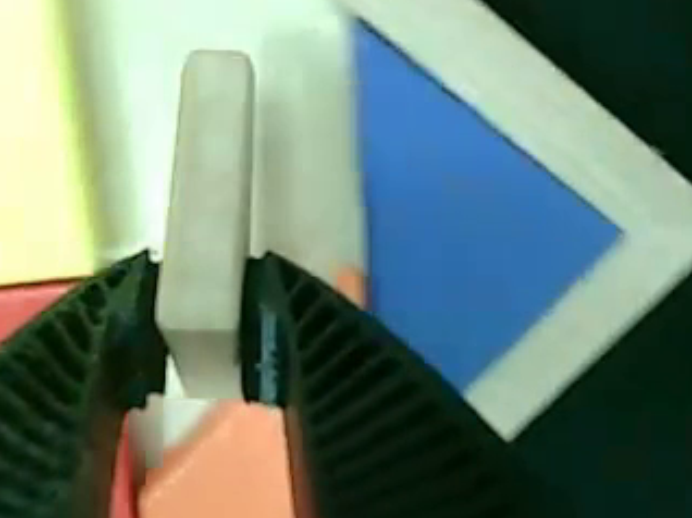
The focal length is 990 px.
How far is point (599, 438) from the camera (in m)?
0.156
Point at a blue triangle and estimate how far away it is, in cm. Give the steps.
Location: (477, 238)
Endpoints: (367, 269), (490, 128)
Apparent size = √((490 − 367)² + (269 − 128)²) = 187 px
True size ≈ 2.7 cm
Depth = focal length × true size ÷ apparent size = 990 × 2.7 ÷ 187 = 14.3 cm
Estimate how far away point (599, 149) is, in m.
0.138
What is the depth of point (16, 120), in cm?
13.6
